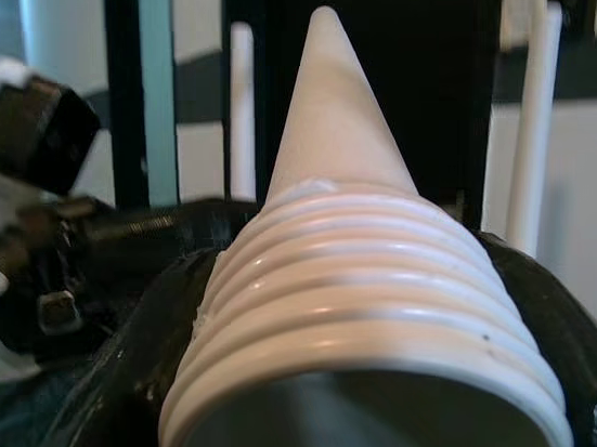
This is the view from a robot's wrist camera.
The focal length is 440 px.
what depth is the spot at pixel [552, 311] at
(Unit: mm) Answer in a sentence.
The spot at pixel [552, 311] is at a depth of 64 millimetres.
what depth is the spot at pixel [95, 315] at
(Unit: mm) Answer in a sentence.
The spot at pixel [95, 315] is at a depth of 125 millimetres.
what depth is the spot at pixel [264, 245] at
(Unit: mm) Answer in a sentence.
The spot at pixel [264, 245] is at a depth of 61 millimetres.
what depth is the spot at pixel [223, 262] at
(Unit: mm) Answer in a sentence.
The spot at pixel [223, 262] is at a depth of 66 millimetres.
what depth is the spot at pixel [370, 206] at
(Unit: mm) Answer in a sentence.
The spot at pixel [370, 206] is at a depth of 61 millimetres.
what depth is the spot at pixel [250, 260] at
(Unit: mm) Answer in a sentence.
The spot at pixel [250, 260] is at a depth of 61 millimetres.
